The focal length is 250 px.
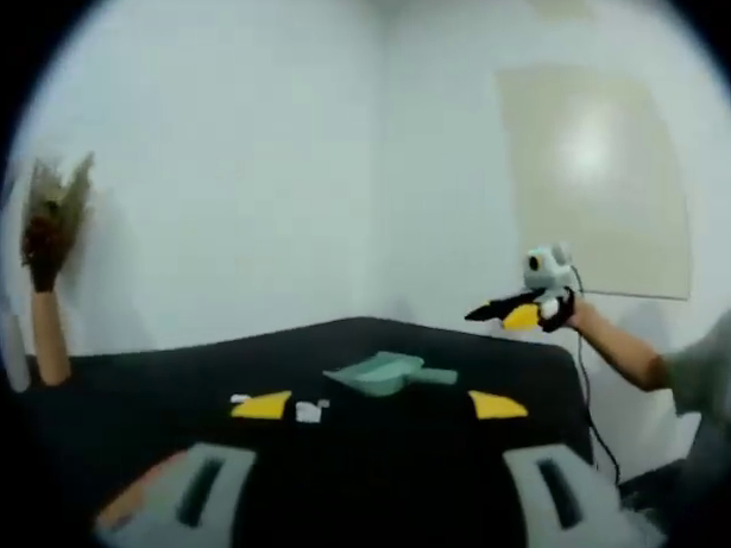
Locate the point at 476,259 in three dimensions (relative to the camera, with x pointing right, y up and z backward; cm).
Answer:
(31.5, 4.2, -66.4)

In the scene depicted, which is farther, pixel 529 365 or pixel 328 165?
pixel 328 165

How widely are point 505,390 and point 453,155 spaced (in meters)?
0.677

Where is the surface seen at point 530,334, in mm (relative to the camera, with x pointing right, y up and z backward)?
(441, -163, -550)

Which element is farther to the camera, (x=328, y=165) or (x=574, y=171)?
(x=328, y=165)

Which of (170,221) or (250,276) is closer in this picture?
(170,221)

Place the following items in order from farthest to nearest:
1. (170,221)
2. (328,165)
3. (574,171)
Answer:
1. (328,165)
2. (574,171)
3. (170,221)

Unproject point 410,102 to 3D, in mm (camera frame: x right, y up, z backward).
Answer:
(161, 652, -777)

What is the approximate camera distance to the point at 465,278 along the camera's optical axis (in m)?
0.683

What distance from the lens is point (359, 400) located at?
0.316m

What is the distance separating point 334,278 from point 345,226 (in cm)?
17.6

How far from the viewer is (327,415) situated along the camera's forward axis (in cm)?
27.3

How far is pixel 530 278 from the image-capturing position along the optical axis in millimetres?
338

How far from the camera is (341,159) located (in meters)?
0.776

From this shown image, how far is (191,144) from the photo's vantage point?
40.4 centimetres

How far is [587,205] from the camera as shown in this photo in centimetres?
43.6

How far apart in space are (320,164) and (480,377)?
70.2cm

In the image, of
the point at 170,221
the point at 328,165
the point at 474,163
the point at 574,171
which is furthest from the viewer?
the point at 328,165

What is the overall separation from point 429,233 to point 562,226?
1.333 ft

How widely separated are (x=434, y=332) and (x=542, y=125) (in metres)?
0.707

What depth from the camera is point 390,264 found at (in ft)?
2.760

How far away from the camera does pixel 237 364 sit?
0.394 meters

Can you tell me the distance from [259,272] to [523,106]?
903 mm
